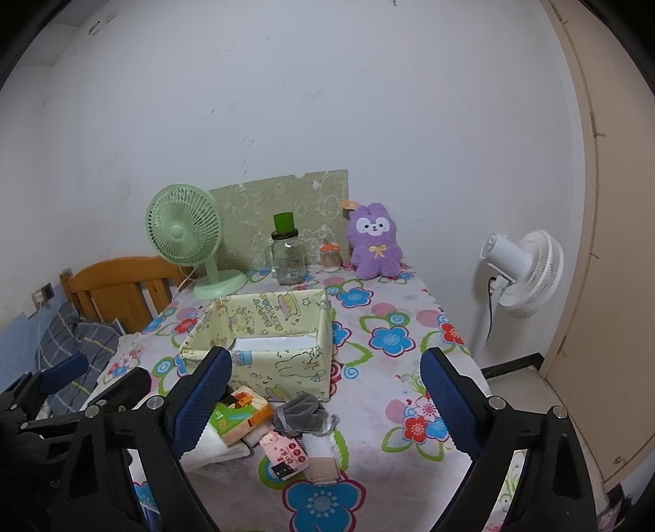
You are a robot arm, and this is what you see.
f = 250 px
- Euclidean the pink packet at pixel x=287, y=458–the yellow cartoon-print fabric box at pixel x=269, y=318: 24.4 centimeters
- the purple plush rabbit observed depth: 65.1 centimeters
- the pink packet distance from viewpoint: 23.1 centimeters
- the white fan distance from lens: 55.9 centimeters
